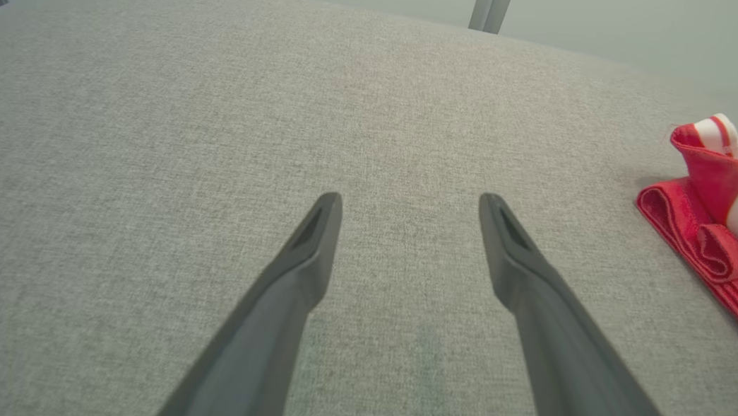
Say how far point [112, 2] is from point [547, 28].
(1) 0.332m
(2) 0.080m
(3) 0.163m
(4) 0.676m

(4) 0.676m

Say how far point [438, 349] is from point [568, 165].
(1) 0.223m
(2) 0.152m

(2) 0.152m

Say how far point [108, 169] is from point [656, 107].
(1) 1.590m
(2) 0.417m
(3) 0.815m

(2) 0.417m

Relative to the camera, is point [656, 107] nearer than point [108, 169]?
(1) No
(2) Yes

(1) No

what depth is point [568, 165] at
(1) 0.130m
(2) 0.214m

(2) 0.214m

